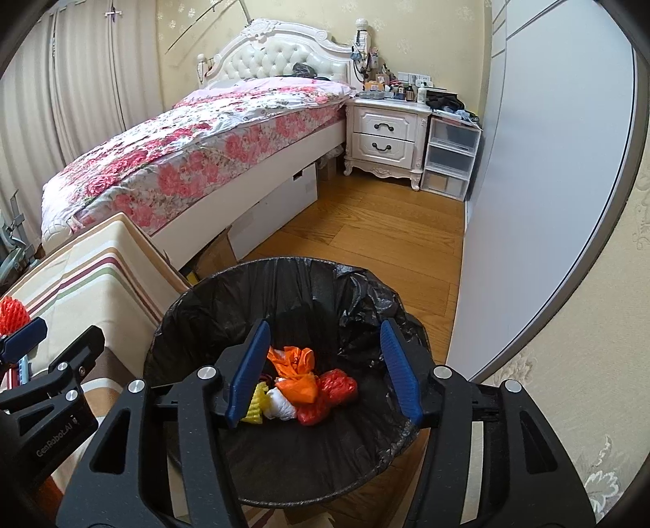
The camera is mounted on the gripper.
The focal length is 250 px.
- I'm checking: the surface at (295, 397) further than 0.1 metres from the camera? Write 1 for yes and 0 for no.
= 1
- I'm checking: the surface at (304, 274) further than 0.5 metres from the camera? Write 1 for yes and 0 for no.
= 0
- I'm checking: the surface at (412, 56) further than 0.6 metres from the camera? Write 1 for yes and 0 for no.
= 1
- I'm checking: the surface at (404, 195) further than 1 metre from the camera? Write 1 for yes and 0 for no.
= 1
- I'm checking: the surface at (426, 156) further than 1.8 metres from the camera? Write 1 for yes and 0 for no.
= 0
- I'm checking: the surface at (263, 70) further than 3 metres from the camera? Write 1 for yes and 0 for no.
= 0
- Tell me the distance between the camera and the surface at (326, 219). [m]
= 1.34
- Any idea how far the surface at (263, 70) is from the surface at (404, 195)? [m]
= 1.66
